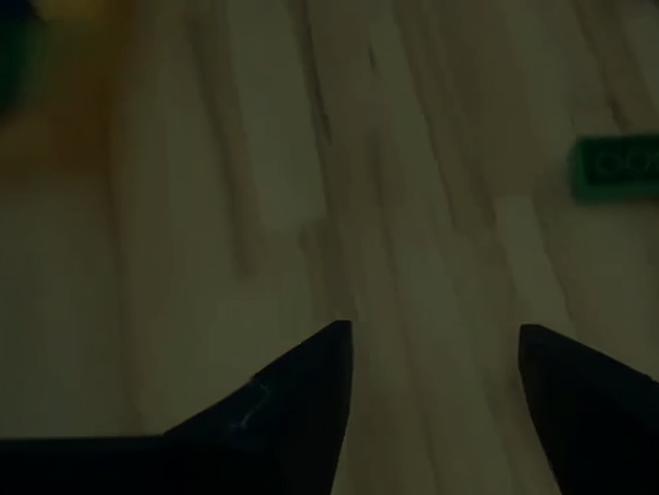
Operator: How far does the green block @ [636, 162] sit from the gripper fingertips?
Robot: 20.8 centimetres
